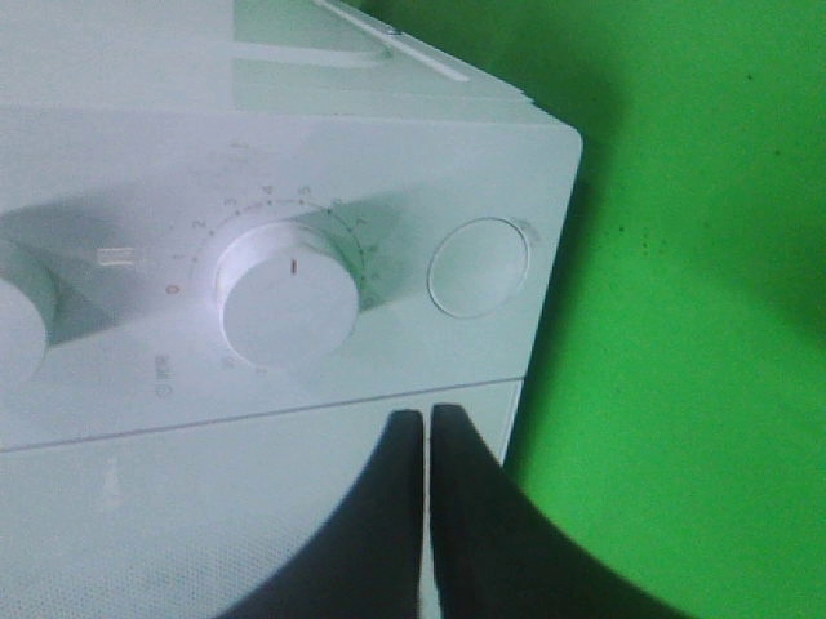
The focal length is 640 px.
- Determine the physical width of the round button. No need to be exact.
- 3cm
